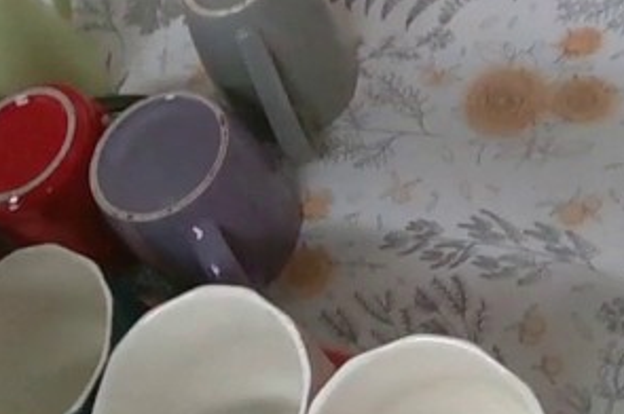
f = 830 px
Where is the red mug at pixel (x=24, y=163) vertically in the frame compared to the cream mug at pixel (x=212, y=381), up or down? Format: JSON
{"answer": "up"}
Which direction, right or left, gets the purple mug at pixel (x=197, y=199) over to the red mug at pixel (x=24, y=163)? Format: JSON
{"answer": "left"}
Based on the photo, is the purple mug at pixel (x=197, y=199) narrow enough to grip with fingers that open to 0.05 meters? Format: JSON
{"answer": false}
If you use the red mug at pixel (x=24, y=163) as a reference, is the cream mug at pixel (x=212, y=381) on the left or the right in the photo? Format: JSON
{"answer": "right"}
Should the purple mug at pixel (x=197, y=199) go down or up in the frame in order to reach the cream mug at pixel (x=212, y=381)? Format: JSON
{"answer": "down"}
